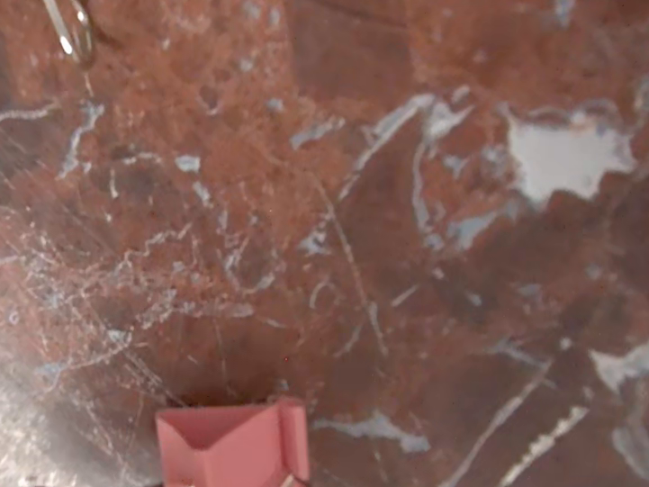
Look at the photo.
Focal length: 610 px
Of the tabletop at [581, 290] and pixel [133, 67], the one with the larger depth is the tabletop at [581, 290].
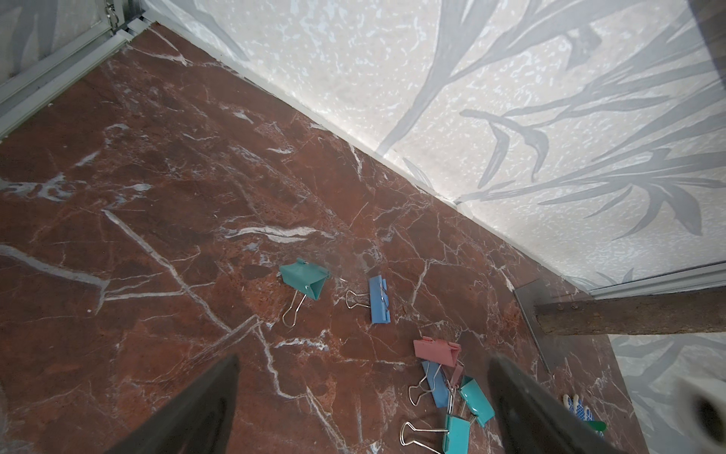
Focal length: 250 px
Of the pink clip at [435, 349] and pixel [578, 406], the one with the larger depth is pixel [578, 406].
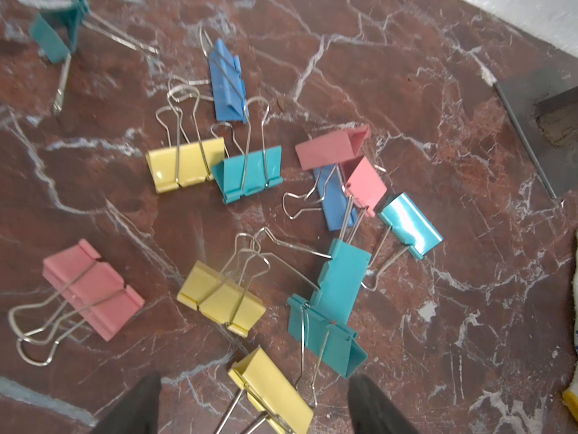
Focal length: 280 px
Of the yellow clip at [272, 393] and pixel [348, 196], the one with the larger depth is pixel [348, 196].
